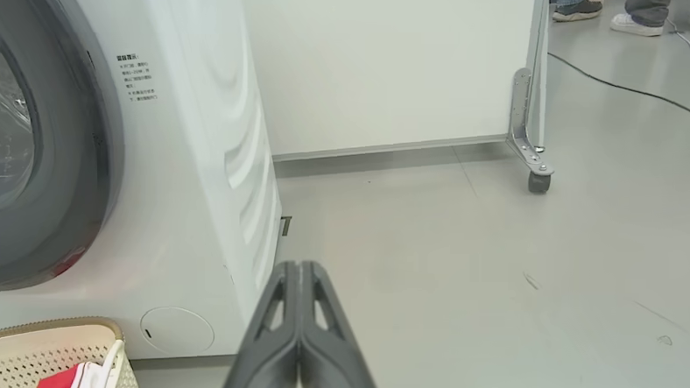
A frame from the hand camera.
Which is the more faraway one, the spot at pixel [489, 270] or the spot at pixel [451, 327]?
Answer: Depth comparison of the spot at pixel [489, 270] and the spot at pixel [451, 327]: the farther is the spot at pixel [489, 270].
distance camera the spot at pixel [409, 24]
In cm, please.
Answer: Relative to the camera, the spot at pixel [409, 24] sits at a depth of 96.3 centimetres.
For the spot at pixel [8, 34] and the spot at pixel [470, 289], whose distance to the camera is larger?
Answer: Of the spot at pixel [8, 34] and the spot at pixel [470, 289], the more remote from the camera is the spot at pixel [470, 289].
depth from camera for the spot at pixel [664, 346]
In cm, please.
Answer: The camera sees the spot at pixel [664, 346] at a depth of 57.5 centimetres.
